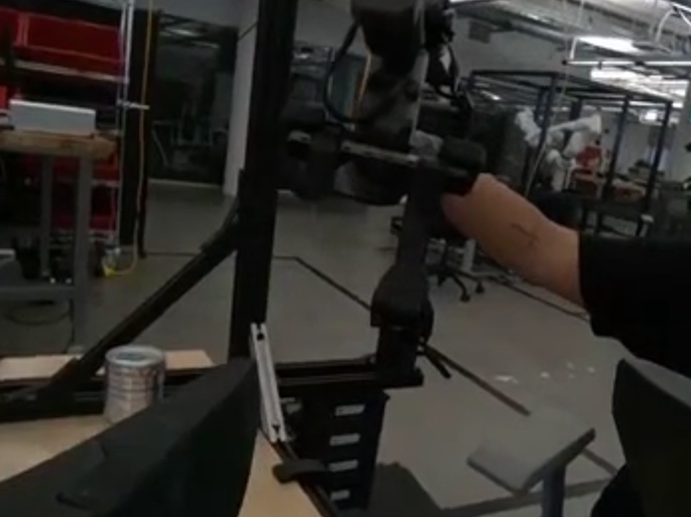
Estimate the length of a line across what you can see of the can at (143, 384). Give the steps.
Physical size ≈ 4.8 cm
Edge pixels: (107, 383), (163, 385)
Size in pixels = √((163 − 107)² + (385 − 383)²) = 56 px
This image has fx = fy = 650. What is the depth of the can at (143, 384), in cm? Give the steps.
Distance from the camera = focal length × physical size / size in pixels = 650 × 4.8 / 56 = 55.7 cm
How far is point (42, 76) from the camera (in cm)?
373.3
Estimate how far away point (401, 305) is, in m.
0.93
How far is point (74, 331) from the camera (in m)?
3.00
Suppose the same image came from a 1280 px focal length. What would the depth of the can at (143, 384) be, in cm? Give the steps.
Distance from the camera = focal length × physical size / size in pixels = 1280 × 4.8 / 56 = 109.7 cm
